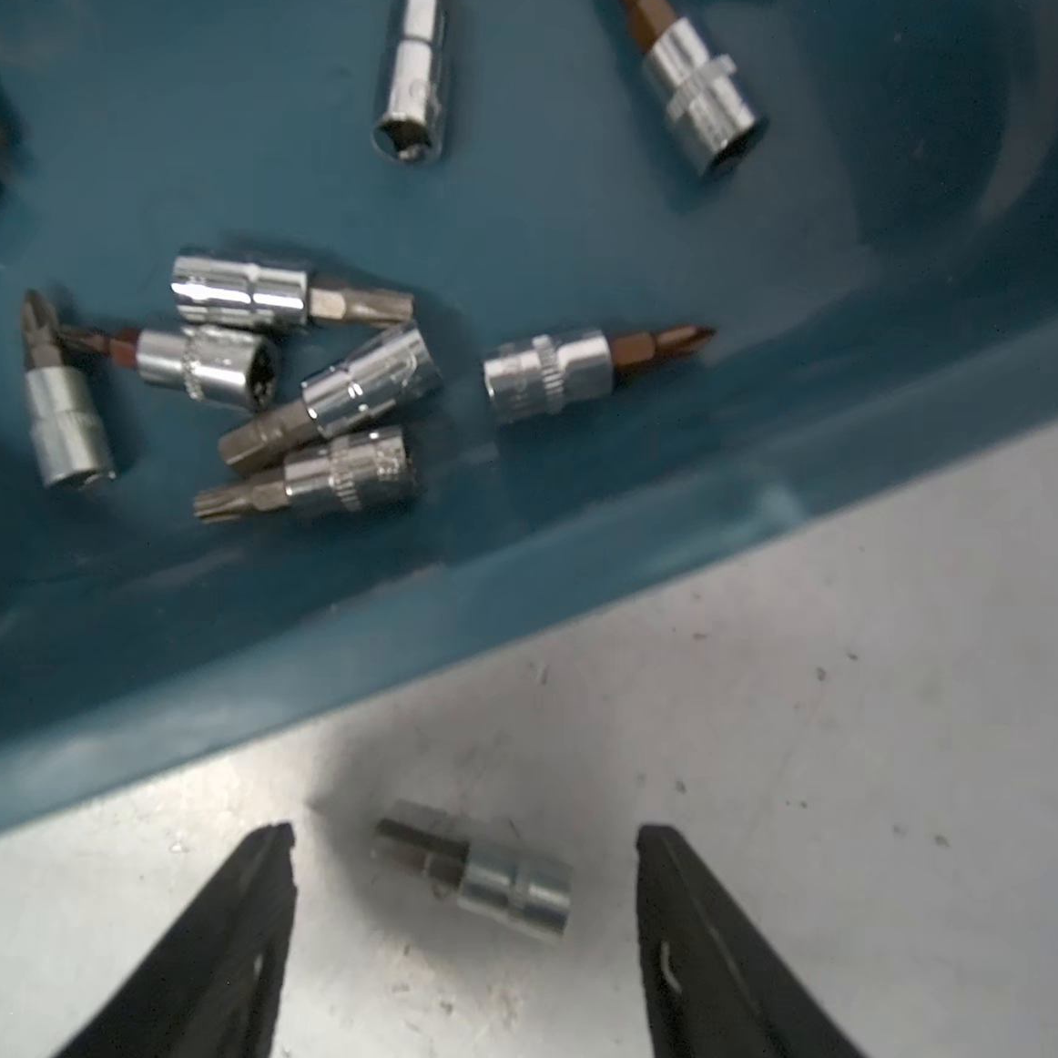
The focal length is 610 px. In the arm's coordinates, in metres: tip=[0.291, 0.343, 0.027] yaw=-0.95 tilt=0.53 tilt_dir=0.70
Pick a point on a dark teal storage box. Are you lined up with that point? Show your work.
Dark teal storage box: at (1042, 195)
Spot straight below the gripper: (475, 829)
Gap right in the image ≈ 0.092 m
Gap up in the image ≈ 0.099 m
Image right, in the arm's axes = (cos(yaw), sin(yaw)) = (cos(-0.95), sin(-0.95)) = (0.582, -0.813)
Image up, in the arm's axes = (-sin(yaw), cos(yaw)) = (0.813, 0.582)
Move = gap right × image right + gap up × image up = 0.092 × (0.582, -0.813) + 0.099 × (0.813, 0.582) = (0.134, -0.017) m
Target = tip + move = (0.291, 0.343) + (0.134, -0.017) = (0.425, 0.326) m
Distance to move = √(0.134² + (-0.017)²) = 0.135 m
Lined up (within 0.02 m)? 0.135 ≥ 0.02, so no
